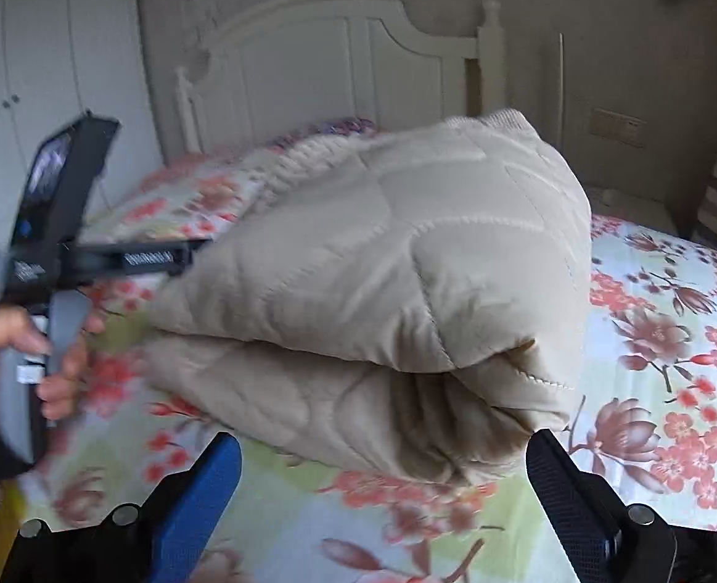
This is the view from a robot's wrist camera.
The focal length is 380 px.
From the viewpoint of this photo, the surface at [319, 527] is one hundred sixty-two millimetres away.
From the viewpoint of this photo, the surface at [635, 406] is one hundred ninety-one millimetres away.
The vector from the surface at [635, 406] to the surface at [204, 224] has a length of four hundred seventy-three millimetres.
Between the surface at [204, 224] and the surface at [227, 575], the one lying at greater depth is the surface at [204, 224].
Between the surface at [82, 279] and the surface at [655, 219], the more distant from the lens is the surface at [655, 219].
